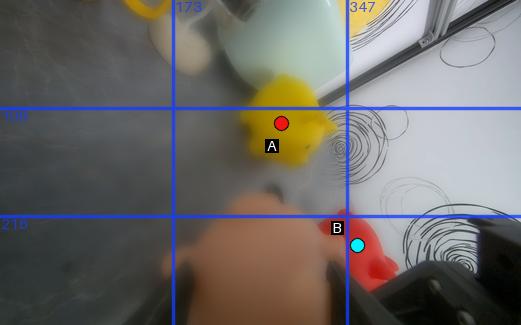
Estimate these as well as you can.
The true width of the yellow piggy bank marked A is 10.9 cm.
